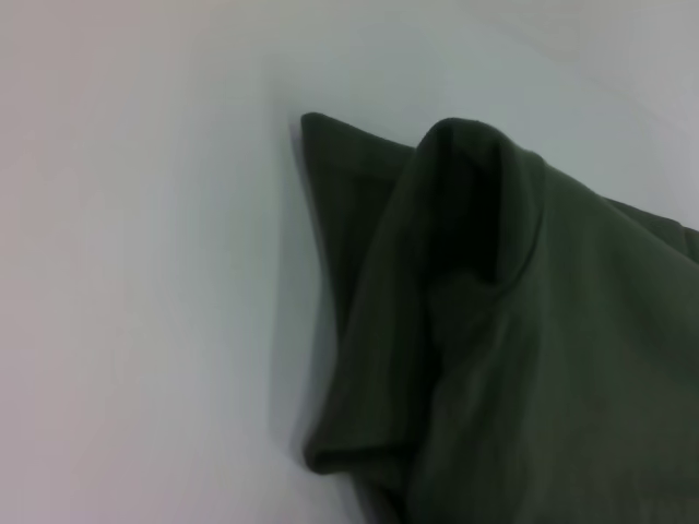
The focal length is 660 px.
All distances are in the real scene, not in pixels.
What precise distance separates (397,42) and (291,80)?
0.232ft

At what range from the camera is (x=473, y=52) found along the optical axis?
0.323 m

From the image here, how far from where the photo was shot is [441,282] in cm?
20.8

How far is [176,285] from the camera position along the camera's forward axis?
0.599ft

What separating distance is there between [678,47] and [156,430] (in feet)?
1.597

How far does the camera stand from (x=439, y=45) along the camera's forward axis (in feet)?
1.010

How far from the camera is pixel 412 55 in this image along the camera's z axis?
29.2cm

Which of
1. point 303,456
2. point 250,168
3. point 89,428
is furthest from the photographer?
point 250,168

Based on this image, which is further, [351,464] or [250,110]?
[250,110]

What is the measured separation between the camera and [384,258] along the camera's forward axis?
0.207 metres

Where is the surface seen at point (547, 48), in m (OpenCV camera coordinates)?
(0.114, -0.121, 0.371)

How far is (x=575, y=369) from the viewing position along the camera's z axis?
23.1 centimetres

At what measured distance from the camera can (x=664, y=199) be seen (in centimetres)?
38.5

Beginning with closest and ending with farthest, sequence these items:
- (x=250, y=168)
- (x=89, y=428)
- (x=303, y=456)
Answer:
(x=89, y=428), (x=303, y=456), (x=250, y=168)

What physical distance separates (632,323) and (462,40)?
6.15 inches

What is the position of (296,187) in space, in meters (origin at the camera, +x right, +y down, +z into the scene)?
(-0.015, -0.027, 0.223)

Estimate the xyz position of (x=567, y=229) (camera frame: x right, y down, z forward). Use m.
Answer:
(0.074, -0.012, 0.220)

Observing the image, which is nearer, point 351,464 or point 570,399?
point 351,464

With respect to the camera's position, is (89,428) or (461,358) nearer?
(89,428)

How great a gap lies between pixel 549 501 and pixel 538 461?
0.061 feet

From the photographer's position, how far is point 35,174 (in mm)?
171

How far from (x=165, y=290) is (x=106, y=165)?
0.039m

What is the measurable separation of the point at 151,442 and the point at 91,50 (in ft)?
0.373
